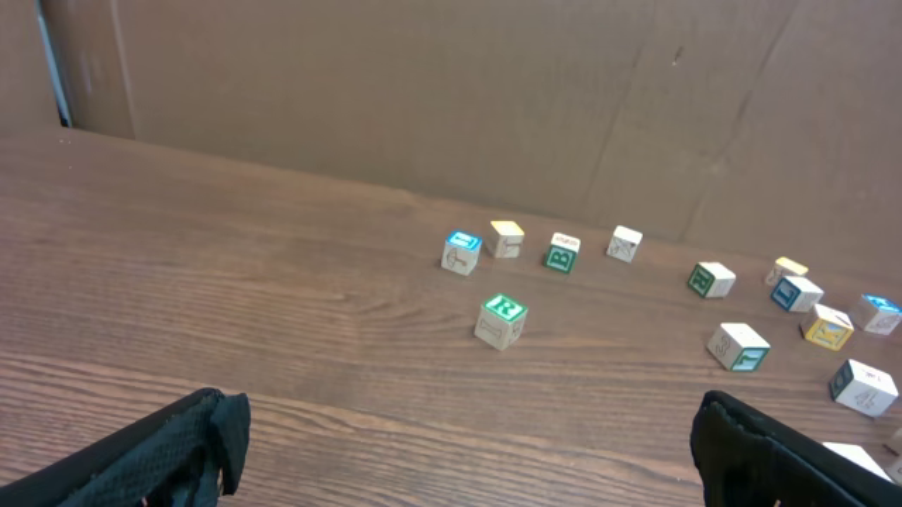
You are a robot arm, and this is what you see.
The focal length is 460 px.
The pale cube at column 863, row 387 and the blue-edged cube at column 797, row 293: which of them is farther from the lens?

Looking at the pale cube at column 863, row 387 and the blue-edged cube at column 797, row 293, the one further back is the blue-edged cube.

What gripper opening do I need for the blue-lettered cube at column 461, row 244?

The blue-lettered cube at column 461, row 244 measures 0.03 m across.

Any idea how far the pale cube at column 863, row 387 is from the blue-edged cube at column 797, row 293?

The actual distance between the pale cube at column 863, row 387 and the blue-edged cube at column 797, row 293 is close to 0.15 m.

